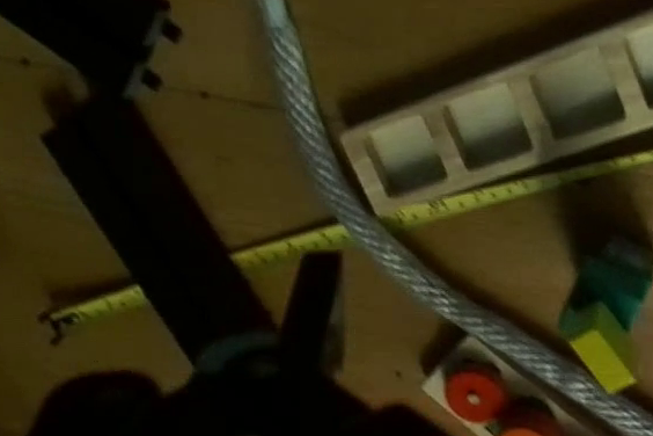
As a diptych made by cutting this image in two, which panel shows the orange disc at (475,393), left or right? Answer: right
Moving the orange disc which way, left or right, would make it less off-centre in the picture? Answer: left
